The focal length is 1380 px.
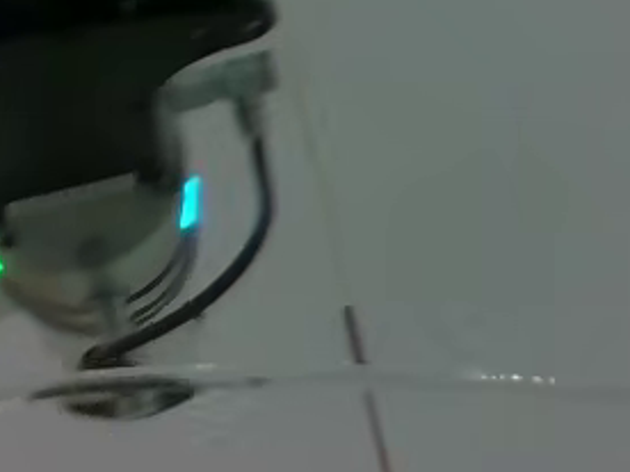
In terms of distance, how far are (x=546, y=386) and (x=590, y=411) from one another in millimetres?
32

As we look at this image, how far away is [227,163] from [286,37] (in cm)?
8.1

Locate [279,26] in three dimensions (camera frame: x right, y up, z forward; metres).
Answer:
(-0.020, 0.121, 0.793)

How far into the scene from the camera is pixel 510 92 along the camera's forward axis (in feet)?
2.65

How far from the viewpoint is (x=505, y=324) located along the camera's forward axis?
0.83m

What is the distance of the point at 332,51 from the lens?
2.616ft

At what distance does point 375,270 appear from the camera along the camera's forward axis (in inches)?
32.34

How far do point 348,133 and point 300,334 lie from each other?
124 millimetres

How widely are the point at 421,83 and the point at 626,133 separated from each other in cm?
12.7

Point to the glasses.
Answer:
[405, 384]

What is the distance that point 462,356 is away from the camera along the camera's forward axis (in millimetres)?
832

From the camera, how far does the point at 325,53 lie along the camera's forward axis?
798 millimetres

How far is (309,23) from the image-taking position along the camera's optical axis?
0.79 m

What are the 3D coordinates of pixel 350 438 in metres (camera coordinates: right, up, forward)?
(0.021, -0.122, 0.835)

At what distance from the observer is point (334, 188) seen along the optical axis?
2.663 feet
